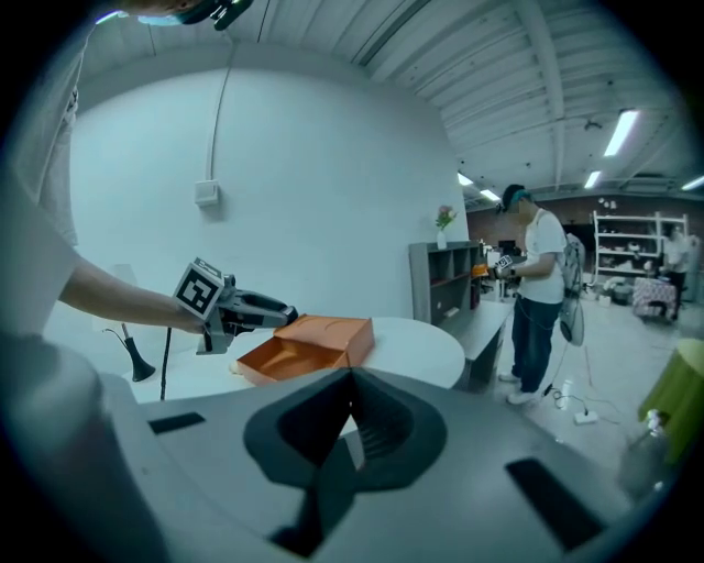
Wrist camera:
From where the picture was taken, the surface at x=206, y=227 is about 48.9 cm away.
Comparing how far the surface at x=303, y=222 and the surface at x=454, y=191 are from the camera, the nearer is the surface at x=303, y=222.
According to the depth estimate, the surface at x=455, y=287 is 132.0 cm from the camera.
